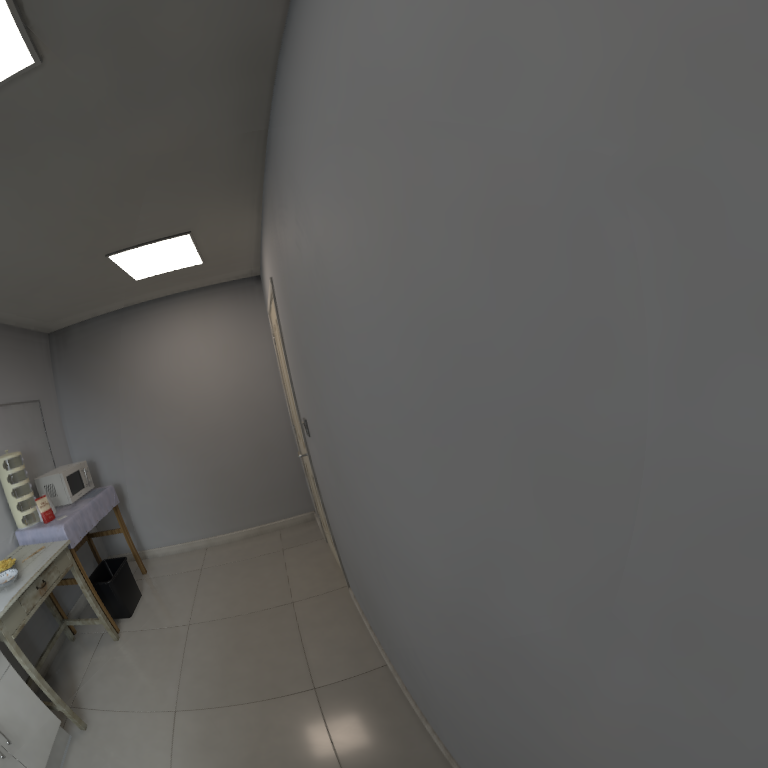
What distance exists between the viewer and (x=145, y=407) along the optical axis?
103.12 inches

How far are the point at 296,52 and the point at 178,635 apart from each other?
2910mm

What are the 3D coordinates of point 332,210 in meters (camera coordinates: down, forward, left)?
(-0.270, 0.473, 0.080)

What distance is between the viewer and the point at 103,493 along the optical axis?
2026 mm

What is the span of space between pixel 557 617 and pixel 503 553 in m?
0.076

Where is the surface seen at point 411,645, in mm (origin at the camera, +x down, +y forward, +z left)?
(681, 691, -72)

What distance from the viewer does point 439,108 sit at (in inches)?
7.39

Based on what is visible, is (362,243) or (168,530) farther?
(168,530)

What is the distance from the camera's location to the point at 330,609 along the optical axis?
1814 millimetres

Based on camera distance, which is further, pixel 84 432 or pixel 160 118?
pixel 84 432

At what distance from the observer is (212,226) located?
171.4 centimetres

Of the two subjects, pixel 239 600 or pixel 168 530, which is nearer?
pixel 239 600

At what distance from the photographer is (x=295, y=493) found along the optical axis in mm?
3145

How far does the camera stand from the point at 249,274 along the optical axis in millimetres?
2876

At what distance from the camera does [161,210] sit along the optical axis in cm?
131.6

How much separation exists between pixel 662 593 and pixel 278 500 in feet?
11.057

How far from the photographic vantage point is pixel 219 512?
2.874 metres

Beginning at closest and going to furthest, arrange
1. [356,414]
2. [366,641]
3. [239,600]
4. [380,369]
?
[380,369] → [356,414] → [366,641] → [239,600]

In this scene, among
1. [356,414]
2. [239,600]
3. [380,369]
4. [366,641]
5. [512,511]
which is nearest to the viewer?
[512,511]

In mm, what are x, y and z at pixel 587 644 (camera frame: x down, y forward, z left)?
(187, 159, -146)

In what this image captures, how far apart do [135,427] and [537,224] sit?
348.1 centimetres

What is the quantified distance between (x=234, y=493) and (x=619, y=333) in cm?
338.8

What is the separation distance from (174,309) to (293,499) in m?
2.186
